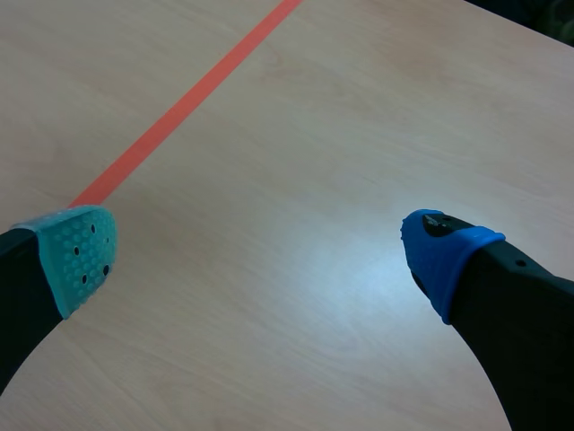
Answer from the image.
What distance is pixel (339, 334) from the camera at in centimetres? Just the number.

27.8

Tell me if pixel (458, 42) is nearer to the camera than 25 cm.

No

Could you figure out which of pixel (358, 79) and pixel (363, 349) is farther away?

pixel (358, 79)

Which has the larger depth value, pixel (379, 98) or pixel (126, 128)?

pixel (379, 98)

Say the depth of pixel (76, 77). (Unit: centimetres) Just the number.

36.3

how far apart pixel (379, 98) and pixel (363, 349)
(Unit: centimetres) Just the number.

27.7

